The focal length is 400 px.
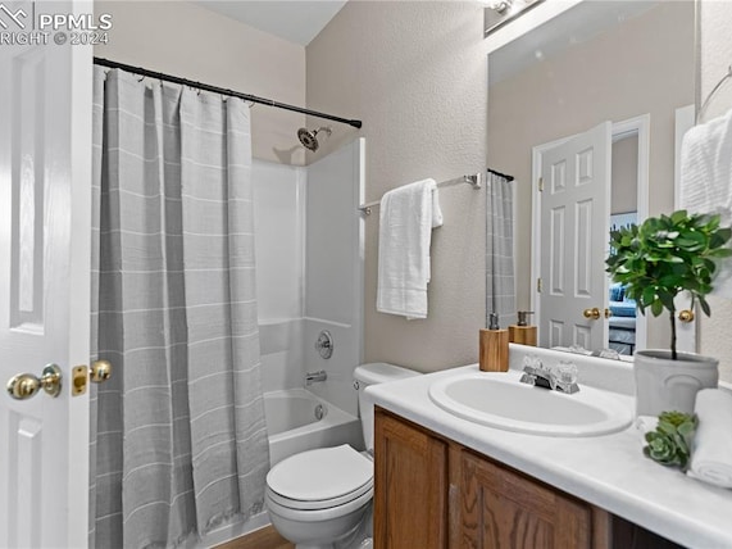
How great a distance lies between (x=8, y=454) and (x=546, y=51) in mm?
1784

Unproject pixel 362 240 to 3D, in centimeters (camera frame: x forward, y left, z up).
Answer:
(210, 2, 18)

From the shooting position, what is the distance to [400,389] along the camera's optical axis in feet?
3.70

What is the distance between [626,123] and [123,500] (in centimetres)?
214

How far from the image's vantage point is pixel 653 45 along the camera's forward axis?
3.38 ft

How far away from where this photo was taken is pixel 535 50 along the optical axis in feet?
4.24

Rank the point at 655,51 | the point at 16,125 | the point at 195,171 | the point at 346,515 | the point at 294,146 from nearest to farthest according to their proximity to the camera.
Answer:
the point at 16,125
the point at 655,51
the point at 346,515
the point at 195,171
the point at 294,146

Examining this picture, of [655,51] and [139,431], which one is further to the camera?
[139,431]

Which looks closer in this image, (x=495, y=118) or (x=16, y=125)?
(x=16, y=125)

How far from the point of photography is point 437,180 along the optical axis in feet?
5.40

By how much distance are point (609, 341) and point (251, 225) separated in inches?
59.9

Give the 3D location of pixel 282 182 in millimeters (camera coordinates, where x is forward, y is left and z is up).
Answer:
(2646, 556, 610)

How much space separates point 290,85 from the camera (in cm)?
269

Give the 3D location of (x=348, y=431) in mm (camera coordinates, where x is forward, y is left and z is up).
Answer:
(2036, 93, -803)

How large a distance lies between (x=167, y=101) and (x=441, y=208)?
1316 millimetres

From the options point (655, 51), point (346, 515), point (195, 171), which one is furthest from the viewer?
point (195, 171)

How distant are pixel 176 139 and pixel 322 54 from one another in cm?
123

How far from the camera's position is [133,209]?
5.43ft

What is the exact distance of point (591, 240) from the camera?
1.15 m

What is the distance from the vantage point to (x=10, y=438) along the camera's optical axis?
2.81 feet

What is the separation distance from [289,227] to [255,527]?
1.71 m

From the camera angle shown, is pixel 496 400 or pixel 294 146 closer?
pixel 496 400

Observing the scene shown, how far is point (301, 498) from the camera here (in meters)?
1.36
